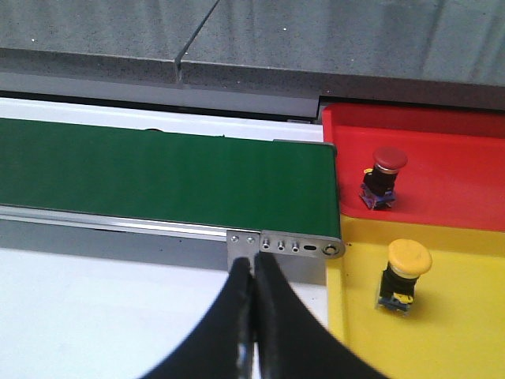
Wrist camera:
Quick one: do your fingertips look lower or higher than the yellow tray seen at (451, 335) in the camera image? higher
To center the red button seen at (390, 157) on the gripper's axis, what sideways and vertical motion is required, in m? right by 0.154 m; down by 0.061 m
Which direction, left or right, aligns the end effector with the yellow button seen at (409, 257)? right
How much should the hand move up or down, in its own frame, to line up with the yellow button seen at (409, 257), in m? down by 0.112 m
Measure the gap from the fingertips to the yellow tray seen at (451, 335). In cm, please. about 33.2 cm
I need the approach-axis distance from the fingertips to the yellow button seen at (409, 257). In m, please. about 0.200 m
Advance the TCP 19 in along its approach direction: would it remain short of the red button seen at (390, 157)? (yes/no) no
